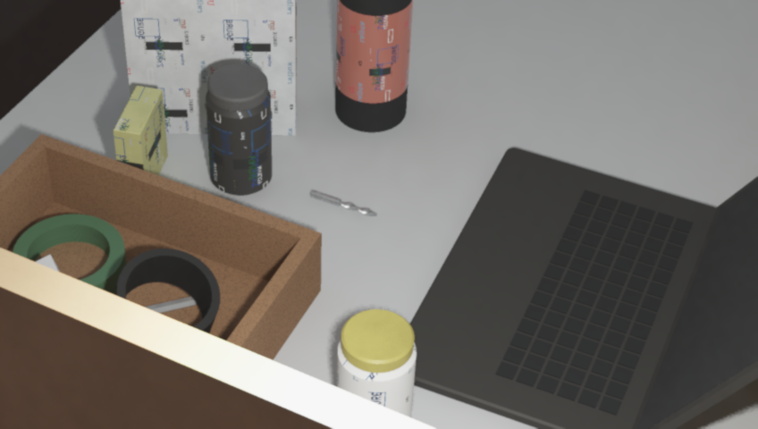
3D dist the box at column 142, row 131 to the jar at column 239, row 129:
0.09 metres
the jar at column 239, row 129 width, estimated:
0.06 metres
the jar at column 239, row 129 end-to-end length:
0.13 metres
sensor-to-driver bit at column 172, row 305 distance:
1.39 metres
